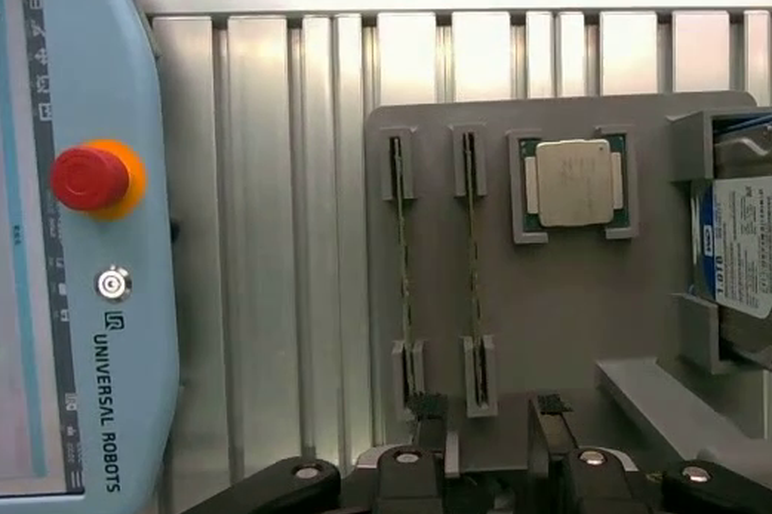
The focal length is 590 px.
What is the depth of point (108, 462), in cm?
28.4
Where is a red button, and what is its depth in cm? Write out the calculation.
Pixel: (88, 177)
Opposite edges: (90, 147), (90, 211)
Apparent size = 211 - 147 = 64 px
Actual size ~ 2.8 cm
Distance from the camera = focal length * actual size / apparent size = 590 * 2.8 / 64 = 25.8 cm
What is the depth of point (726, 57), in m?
0.317
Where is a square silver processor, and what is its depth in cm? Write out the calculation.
Pixel: (575, 169)
Opposite edges: (573, 140), (576, 225)
Apparent size = sqrt((576 - 573)**2 + (225 - 140)**2) = 85 px
Actual size ~ 4.3 cm
Distance from the camera = focal length * actual size / apparent size = 590 * 4.3 / 85 = 29.8 cm
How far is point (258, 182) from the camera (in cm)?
31.4
